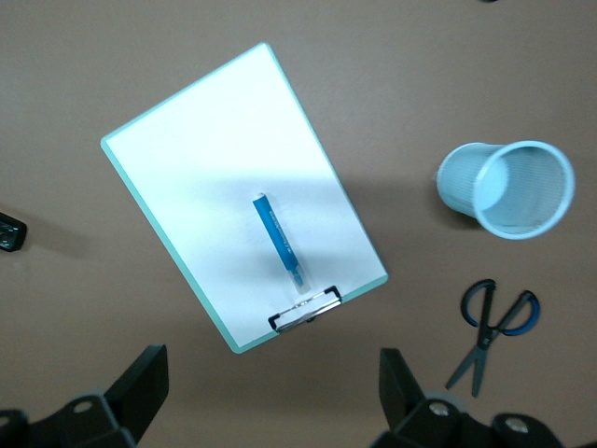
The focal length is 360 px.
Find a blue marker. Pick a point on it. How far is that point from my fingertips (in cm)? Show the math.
Where the fingertips would meet: at (277, 357), depth: about 16.4 cm
Blue marker: at (262, 204), depth: about 41.1 cm
Forward = object depth - fingertip depth = 41.1 - 16.4 = 24.7 cm
Right of the fingertips: about -3.3 cm
Down from the fingertips: about -8.3 cm
Distance = sqrt(forward^2 + right^2 + down^2) = sqrt(24.7^2 + (-3.3)^2 + (-8.3)^2) = 26.3 cm
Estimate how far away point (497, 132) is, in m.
0.41
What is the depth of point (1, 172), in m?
0.42
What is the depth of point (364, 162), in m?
0.42
